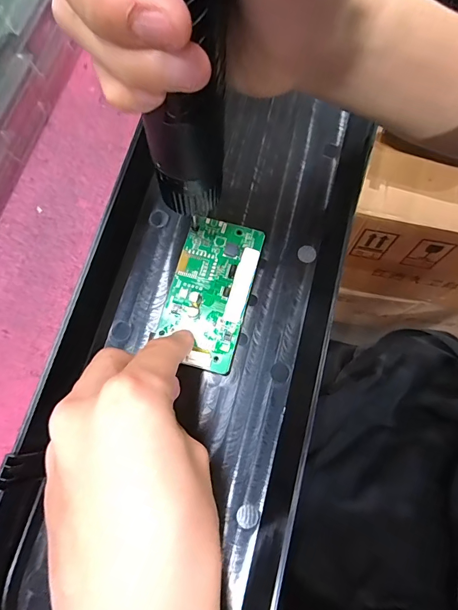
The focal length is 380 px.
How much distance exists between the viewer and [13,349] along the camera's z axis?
0.235 m

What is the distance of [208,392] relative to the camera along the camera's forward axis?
22.5 centimetres

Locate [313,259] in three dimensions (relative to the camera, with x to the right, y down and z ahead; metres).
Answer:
(0.056, -0.029, 0.247)

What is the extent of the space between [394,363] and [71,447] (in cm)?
36.6

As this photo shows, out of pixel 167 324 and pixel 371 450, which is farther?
pixel 371 450

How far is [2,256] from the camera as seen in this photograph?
25.2 cm

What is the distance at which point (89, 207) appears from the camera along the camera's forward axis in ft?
0.866

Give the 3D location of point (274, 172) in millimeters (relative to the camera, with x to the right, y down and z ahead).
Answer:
(32, -92, 267)

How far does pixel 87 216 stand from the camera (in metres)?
0.263

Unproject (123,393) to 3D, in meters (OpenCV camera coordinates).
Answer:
(-0.037, 0.032, 0.132)

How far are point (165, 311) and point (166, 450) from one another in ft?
0.365

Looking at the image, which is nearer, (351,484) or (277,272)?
(277,272)

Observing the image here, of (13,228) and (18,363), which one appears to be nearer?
(18,363)

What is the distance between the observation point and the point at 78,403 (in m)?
0.144

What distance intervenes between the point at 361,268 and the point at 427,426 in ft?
1.206

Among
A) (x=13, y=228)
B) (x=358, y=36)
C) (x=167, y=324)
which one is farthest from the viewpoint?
(x=13, y=228)

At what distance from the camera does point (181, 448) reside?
13.7 cm

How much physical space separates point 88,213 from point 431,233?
48.0 centimetres

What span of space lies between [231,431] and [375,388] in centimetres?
22.5

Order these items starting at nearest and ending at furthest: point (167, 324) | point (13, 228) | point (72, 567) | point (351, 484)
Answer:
point (72, 567)
point (167, 324)
point (13, 228)
point (351, 484)

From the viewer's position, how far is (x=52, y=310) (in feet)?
0.793

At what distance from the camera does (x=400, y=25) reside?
0.515ft

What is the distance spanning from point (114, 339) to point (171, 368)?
0.081 meters
